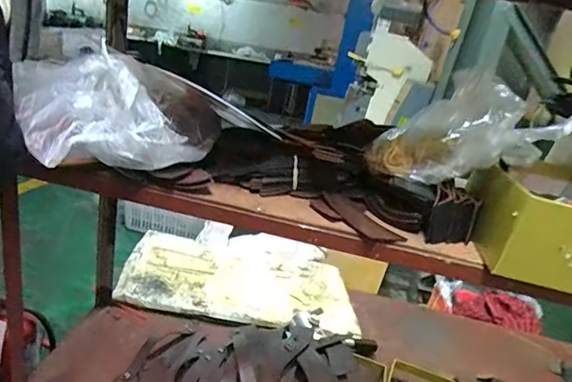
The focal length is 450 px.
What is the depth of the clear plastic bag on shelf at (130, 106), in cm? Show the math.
Edge pixels: (15, 110), (220, 118)
Physical size ≈ 24.1 cm
Size in the image = sqrt((220 - 15)^2 + (118 - 110)^2) = 205 px
Distance = focal length * physical size / size in the image = 450 * 24.1 / 205 = 52.9 cm
